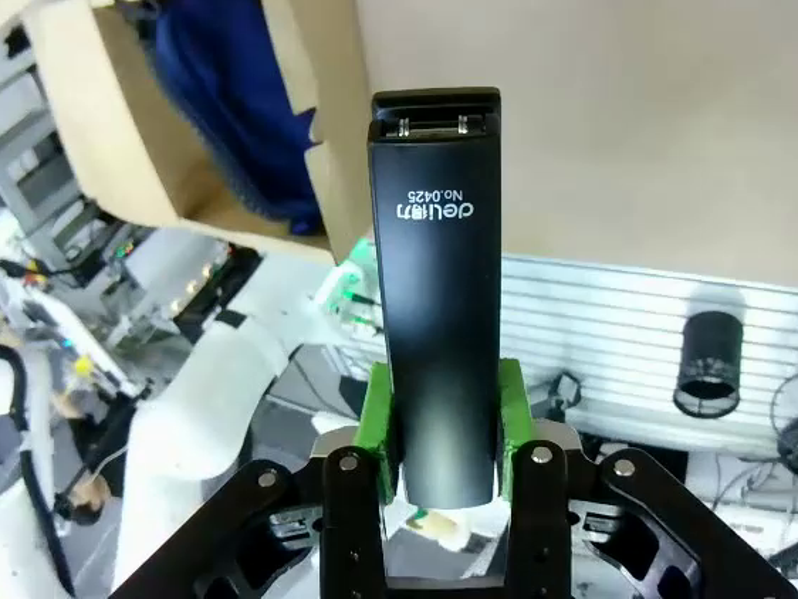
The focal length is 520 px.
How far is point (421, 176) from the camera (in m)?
0.106
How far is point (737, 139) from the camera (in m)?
0.270
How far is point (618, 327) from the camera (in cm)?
62.5
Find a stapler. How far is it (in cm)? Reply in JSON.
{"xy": [435, 274], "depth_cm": 11.3}
